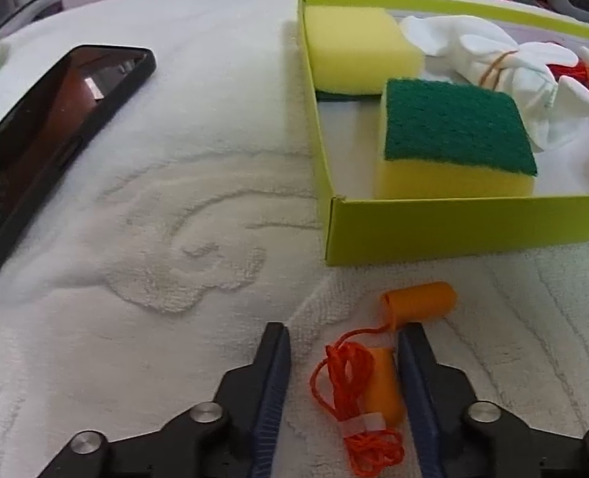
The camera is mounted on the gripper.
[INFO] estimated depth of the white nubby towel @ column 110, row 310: 133 mm
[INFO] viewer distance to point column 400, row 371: 112 mm
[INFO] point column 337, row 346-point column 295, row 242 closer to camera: point column 337, row 346
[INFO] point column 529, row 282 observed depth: 133 mm
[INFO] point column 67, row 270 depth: 141 mm
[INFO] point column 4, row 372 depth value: 118 mm
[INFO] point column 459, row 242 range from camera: 128 mm
